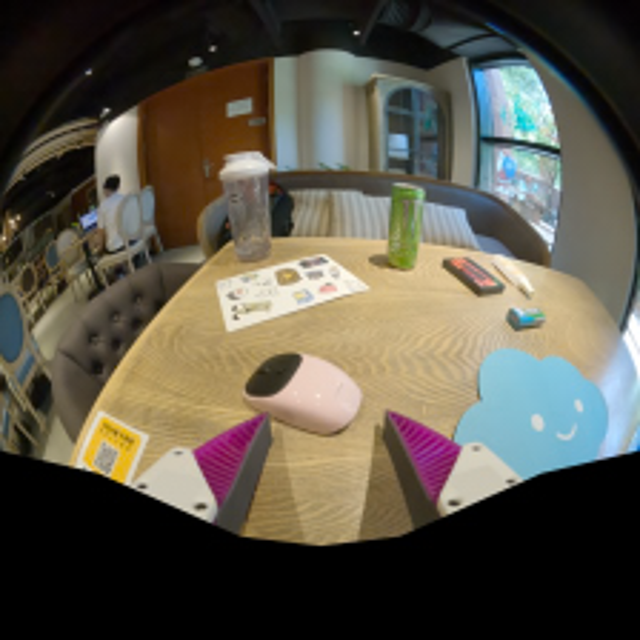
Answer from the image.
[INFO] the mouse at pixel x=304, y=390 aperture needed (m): 0.06
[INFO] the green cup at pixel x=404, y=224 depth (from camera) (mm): 382
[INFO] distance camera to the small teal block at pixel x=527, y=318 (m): 0.28
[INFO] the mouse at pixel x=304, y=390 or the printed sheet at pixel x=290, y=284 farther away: printed sheet
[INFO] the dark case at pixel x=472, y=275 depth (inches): 15
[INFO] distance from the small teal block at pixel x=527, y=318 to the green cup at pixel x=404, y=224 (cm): 25
